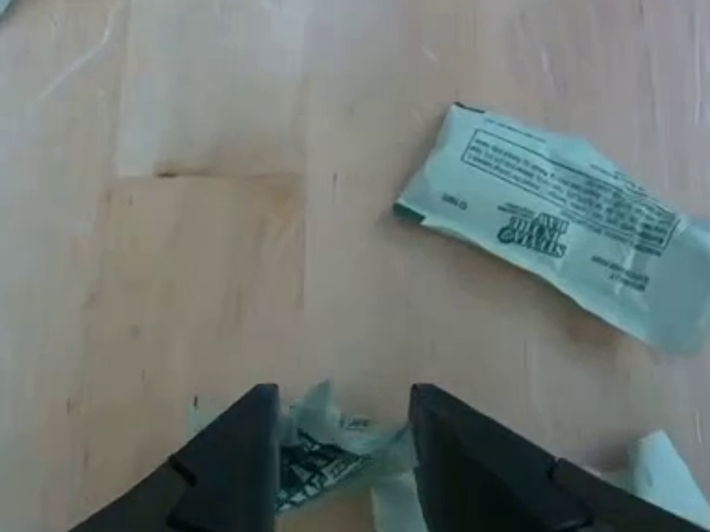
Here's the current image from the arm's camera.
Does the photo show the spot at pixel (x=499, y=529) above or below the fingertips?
Below
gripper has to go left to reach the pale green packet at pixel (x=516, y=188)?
No
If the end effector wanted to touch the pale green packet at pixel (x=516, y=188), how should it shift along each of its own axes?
3.2 cm right, 3.7 cm up and 2.5 cm forward
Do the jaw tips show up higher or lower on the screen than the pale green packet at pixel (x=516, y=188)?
Lower
